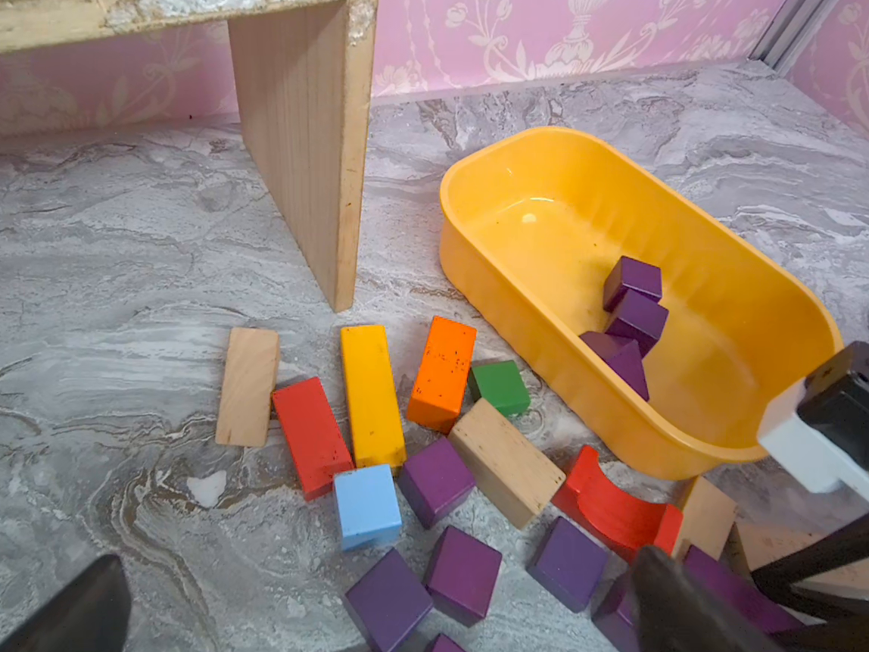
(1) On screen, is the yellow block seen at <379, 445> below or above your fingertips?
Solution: Above
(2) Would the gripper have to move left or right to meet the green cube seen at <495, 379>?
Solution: Right
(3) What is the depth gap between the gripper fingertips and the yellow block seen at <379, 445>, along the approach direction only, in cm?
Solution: 15.9 cm
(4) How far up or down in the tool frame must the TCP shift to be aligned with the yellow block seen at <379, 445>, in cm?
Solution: Down by 12.1 cm
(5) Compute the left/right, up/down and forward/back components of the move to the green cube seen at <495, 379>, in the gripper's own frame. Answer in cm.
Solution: Right by 7.2 cm, down by 10.9 cm and forward by 20.1 cm
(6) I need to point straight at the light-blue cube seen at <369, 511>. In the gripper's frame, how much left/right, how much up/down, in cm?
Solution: Left by 0.6 cm and down by 12.2 cm
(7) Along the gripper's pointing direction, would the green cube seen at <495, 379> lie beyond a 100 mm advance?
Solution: Yes
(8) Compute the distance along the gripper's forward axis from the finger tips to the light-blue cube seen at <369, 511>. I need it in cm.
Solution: 11.7 cm
